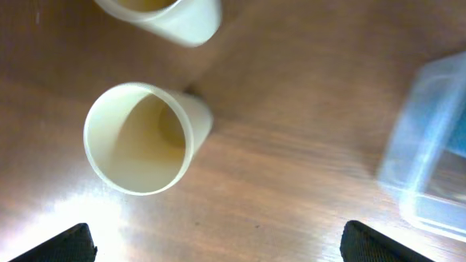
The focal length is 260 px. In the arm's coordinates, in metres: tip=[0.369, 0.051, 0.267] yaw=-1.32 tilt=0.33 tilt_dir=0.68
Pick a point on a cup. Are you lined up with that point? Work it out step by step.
Cup: at (149, 122)
Where the gripper would land: (247, 138)
Error right in the picture ≈ -0.129 m
Error up in the picture ≈ 0.022 m
Picture right, in the arm's axes = (cos(yaw), sin(yaw)) = (cos(-1.32), sin(-1.32)) = (0.248, -0.969)
Picture up, in the arm's axes = (-sin(yaw), cos(yaw)) = (0.969, 0.248)
Move = error right × picture right + error up × picture up = -0.129 × (0.248, -0.969) + 0.022 × (0.969, 0.248) = (-0.011, 0.130) m
Goal = tip + move = (0.369, 0.051) + (-0.011, 0.130) = (0.358, 0.181) m
Distance to move = √((-0.011)² + 0.130²) = 0.130 m
Lined up (within 0.02 m)? 0.130 ≥ 0.02, so no
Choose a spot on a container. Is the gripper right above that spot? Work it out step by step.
Container: at (426, 174)
Where the gripper would land: (247, 138)
Error right in the picture ≈ 0.237 m
Error up in the picture ≈ -0.040 m
Picture right, in the arm's axes = (cos(yaw), sin(yaw)) = (cos(-1.32), sin(-1.32)) = (0.248, -0.969)
Picture up, in the arm's axes = (-sin(yaw), cos(yaw)) = (0.969, 0.248)
Move = error right × picture right + error up × picture up = 0.237 × (0.248, -0.969) + (-0.040) × (0.969, 0.248) = (0.020, -0.240) m
Goal = tip + move = (0.369, 0.051) + (0.020, -0.240) = (0.389, -0.189) m
Distance to move = √(0.020² + (-0.240)²) = 0.241 m
Lined up (within 0.02 m)? 0.241 ≥ 0.02, so no
